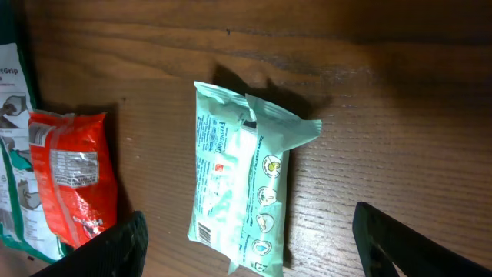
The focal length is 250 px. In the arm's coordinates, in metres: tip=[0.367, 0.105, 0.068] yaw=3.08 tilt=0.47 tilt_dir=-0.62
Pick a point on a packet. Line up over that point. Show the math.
Packet: pixel (250, 131)
Where the gripper would land: (277, 187)
Error right in the picture ≈ -0.019 m
Error up in the picture ≈ 0.028 m
Picture right, in the arm's axes = (cos(yaw), sin(yaw)) = (cos(3.08), sin(3.08)) = (-0.998, 0.062)
Picture up, in the arm's axes = (-sin(yaw), cos(yaw)) = (-0.062, -0.998)
Move = error right × picture right + error up × picture up = -0.019 × (-0.998, 0.062) + 0.028 × (-0.062, -0.998) = (0.017, -0.029) m
Target = tip + move = (0.367, 0.105) + (0.017, -0.029) = (0.384, 0.076) m
Length of the move = √(0.017² + (-0.029)²) = 0.034 m
Lined up to begin with (within 0.02 m)? 0.034 ≥ 0.02, so no
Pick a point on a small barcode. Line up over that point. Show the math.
Small barcode: pixel (40, 129)
Where the gripper would land: (277, 187)
Error right in the picture ≈ -0.229 m
Error up in the picture ≈ 0.015 m
Picture right, in the arm's axes = (cos(yaw), sin(yaw)) = (cos(3.08), sin(3.08)) = (-0.998, 0.062)
Picture up, in the arm's axes = (-sin(yaw), cos(yaw)) = (-0.062, -0.998)
Move = error right × picture right + error up × picture up = -0.229 × (-0.998, 0.062) + 0.015 × (-0.062, -0.998) = (0.228, -0.029) m
Target = tip + move = (0.367, 0.105) + (0.228, -0.029) = (0.595, 0.076) m
Length of the move = √(0.228² + (-0.029)²) = 0.230 m
Lined up to begin with (within 0.02 m)? 0.230 ≥ 0.02, so no
